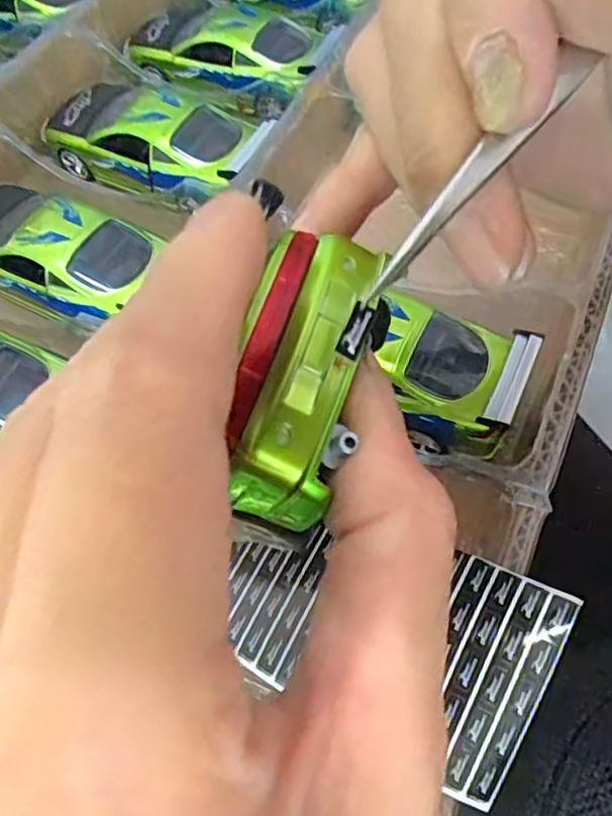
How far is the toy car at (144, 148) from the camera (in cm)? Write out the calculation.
Edges: (43, 126), (254, 150)
True size ~ 10.7 cm
Size in pixels = sqrt((254 - 43)**2 + (150 - 126)**2) = 212 px
Focal length ~ 640 px
Depth = focal length * true size / size in pixels = 640 * 10.7 / 212 = 32.3 cm
